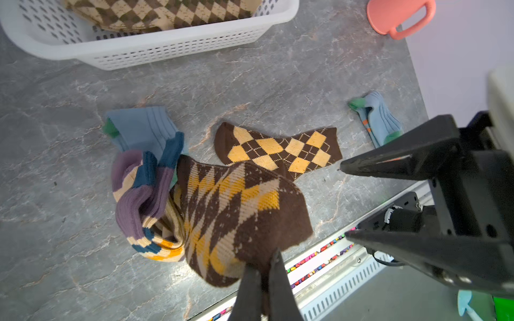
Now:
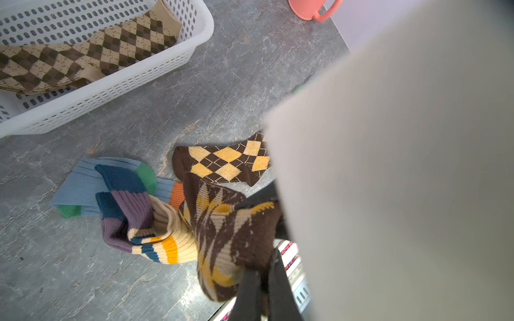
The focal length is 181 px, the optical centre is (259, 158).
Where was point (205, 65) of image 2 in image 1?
[269, 50]
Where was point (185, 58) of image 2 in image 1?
[255, 36]
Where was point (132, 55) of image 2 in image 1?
[206, 19]
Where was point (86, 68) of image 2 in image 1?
[162, 19]
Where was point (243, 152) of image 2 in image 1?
[285, 149]
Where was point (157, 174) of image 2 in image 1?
[197, 144]
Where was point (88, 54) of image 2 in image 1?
[166, 7]
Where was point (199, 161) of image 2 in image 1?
[241, 144]
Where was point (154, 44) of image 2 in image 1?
[229, 14]
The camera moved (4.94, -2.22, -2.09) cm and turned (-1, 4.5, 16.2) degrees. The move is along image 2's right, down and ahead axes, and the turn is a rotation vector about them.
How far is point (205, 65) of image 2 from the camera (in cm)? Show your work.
Same point in image 1: (269, 50)
Lens distortion: small, but non-square pixels can throw off triangulation
Depth by eye ≈ 39.0 cm
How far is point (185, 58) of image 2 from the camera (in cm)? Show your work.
Same point in image 1: (255, 36)
Lens distortion: small, but non-square pixels can throw off triangulation
Depth by eye ≈ 34.3 cm
